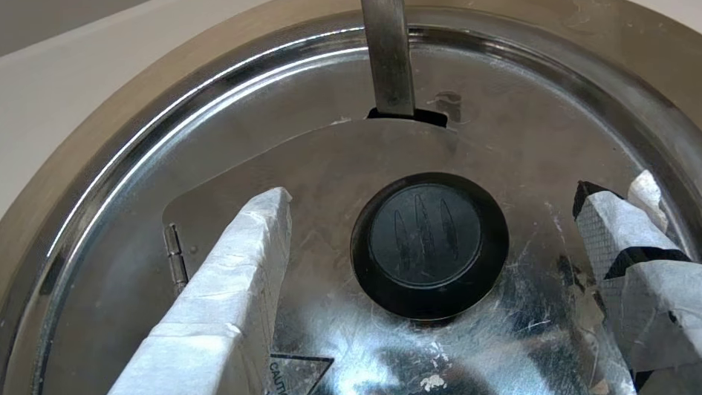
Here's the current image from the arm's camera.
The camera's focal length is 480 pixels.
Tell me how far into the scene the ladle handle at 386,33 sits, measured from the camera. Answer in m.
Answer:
0.166 m
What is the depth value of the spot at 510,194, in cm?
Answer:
15.2 cm
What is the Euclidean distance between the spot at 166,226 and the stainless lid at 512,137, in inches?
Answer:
5.2 in
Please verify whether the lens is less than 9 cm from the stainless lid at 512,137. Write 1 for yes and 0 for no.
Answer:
0
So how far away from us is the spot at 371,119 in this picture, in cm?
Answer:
18.4 cm
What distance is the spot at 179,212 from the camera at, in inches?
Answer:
7.5 in
